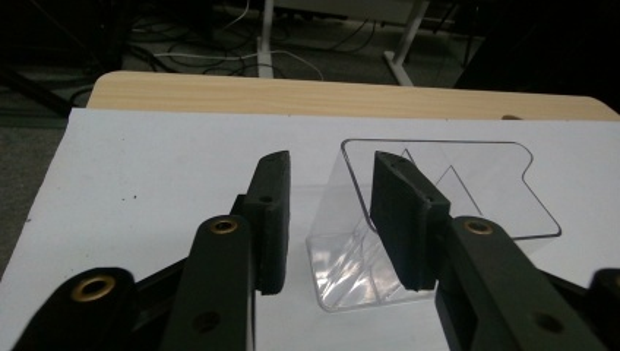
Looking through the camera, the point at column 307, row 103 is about 0.40 m away.
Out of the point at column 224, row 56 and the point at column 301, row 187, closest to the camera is the point at column 301, row 187.
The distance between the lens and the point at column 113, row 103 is 0.33 m.
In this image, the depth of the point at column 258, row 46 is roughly 1.68 m.
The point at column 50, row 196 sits 0.23 m from the camera.
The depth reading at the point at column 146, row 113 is 0.30 m.
